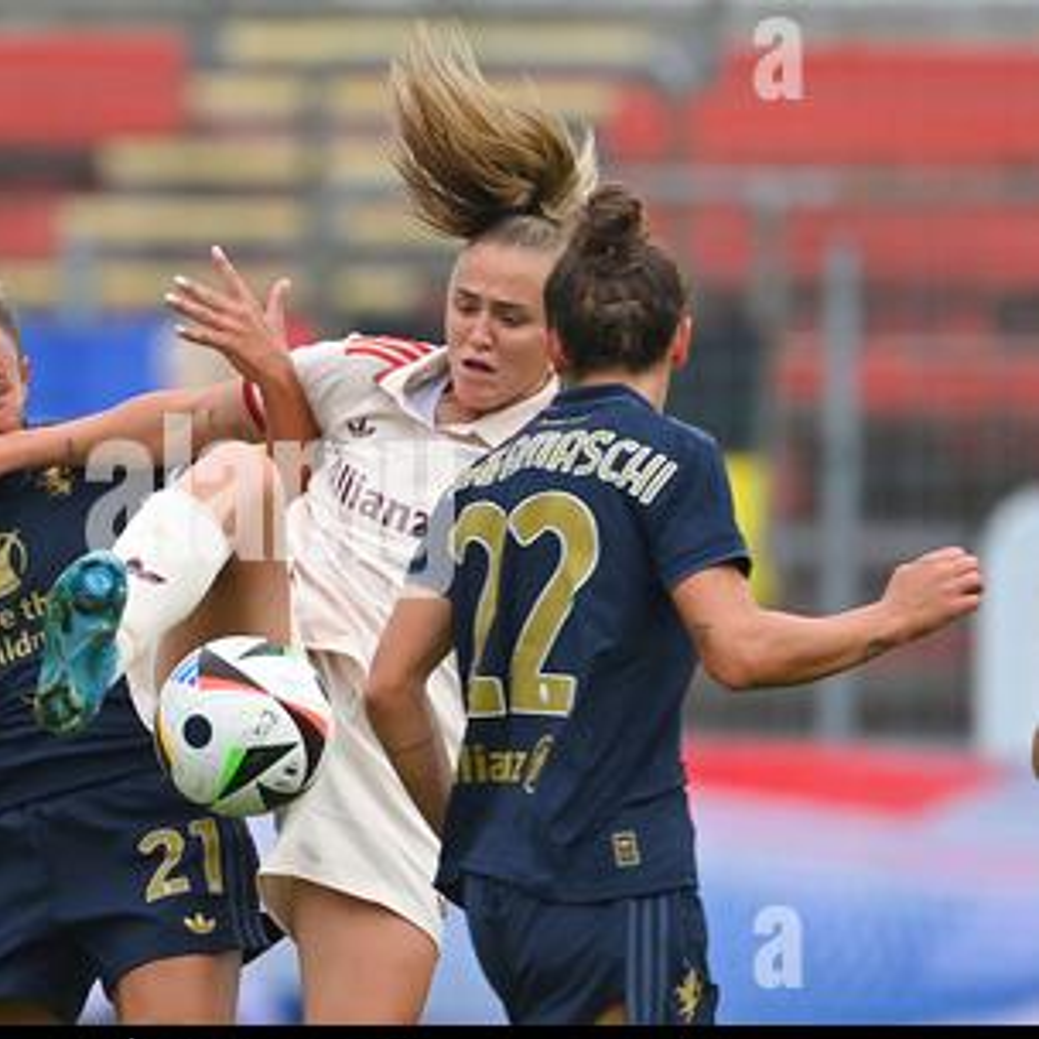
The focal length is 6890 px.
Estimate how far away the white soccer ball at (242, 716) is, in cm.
1082.0
